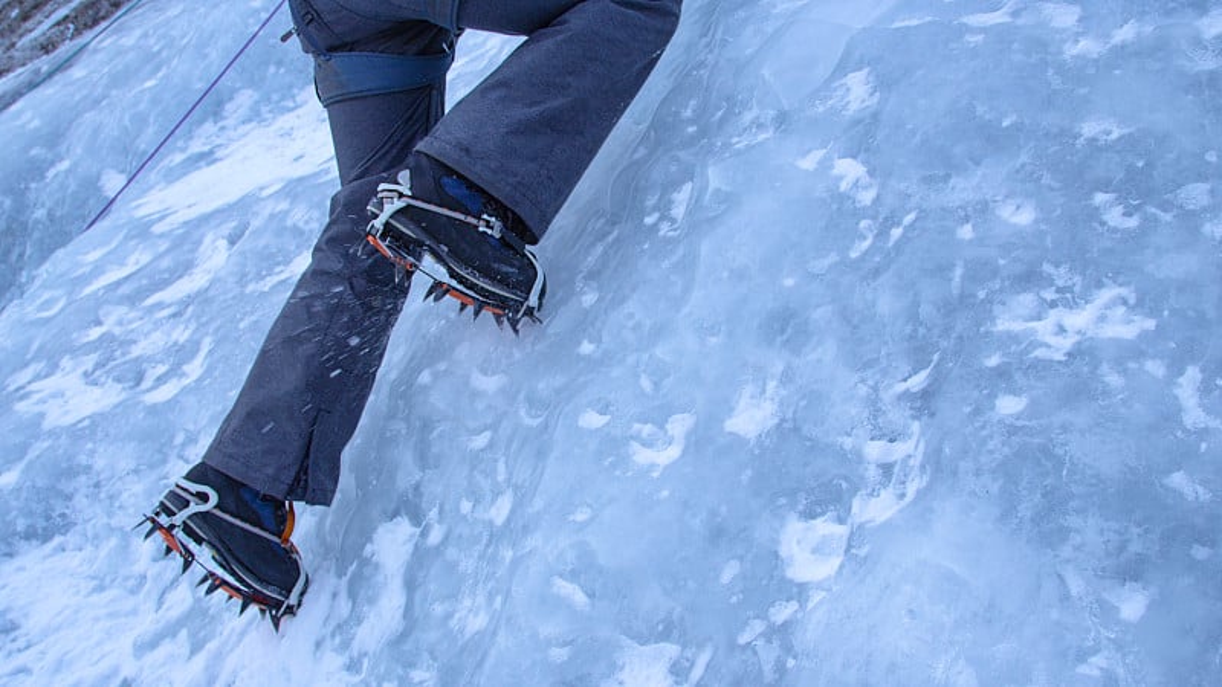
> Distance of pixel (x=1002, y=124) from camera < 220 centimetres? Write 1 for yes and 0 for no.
1
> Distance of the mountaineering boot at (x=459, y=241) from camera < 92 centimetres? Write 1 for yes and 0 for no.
0
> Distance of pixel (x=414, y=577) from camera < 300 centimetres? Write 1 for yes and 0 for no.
1
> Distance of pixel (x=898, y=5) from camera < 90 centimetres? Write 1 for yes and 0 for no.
0
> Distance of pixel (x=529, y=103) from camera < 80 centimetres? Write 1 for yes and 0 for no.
0
